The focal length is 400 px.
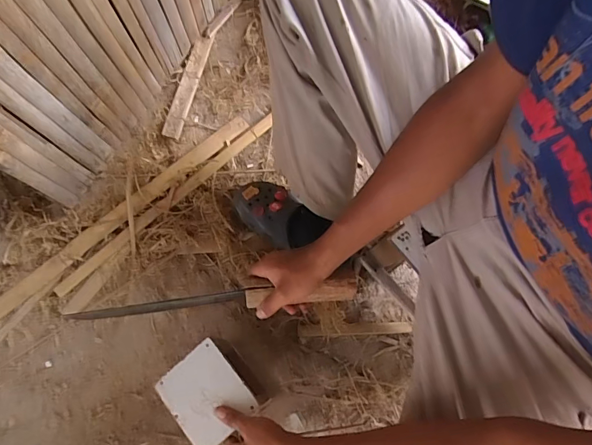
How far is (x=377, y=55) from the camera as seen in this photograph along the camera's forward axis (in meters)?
0.485

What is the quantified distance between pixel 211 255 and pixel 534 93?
59.0 centimetres

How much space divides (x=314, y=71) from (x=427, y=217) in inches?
9.07

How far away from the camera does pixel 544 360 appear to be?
1.332 ft

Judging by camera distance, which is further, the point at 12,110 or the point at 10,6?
the point at 12,110

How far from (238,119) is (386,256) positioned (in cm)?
40.9

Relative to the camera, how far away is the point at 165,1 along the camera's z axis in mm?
722

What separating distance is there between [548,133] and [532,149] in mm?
19

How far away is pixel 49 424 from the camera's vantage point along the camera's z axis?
67.9 centimetres

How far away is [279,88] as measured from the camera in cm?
59.6

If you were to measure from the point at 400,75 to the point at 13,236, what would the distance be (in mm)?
732

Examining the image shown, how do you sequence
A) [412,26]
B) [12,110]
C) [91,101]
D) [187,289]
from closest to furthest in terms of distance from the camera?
[412,26], [12,110], [91,101], [187,289]

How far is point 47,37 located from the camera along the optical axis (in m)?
0.543

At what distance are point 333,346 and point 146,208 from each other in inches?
17.26

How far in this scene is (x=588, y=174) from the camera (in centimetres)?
27.8

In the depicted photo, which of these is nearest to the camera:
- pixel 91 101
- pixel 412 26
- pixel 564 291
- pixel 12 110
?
pixel 564 291

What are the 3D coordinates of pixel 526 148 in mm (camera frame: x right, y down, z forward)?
(180, -57, 318)

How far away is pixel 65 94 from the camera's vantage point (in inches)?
24.17

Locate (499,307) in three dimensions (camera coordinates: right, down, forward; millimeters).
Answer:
(216, 91, 431)

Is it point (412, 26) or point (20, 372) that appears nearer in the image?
point (412, 26)

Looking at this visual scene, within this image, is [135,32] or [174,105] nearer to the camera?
[135,32]

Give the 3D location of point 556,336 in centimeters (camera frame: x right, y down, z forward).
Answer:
(26.3, 11.5, 40.9)

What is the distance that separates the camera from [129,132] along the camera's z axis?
2.563 ft
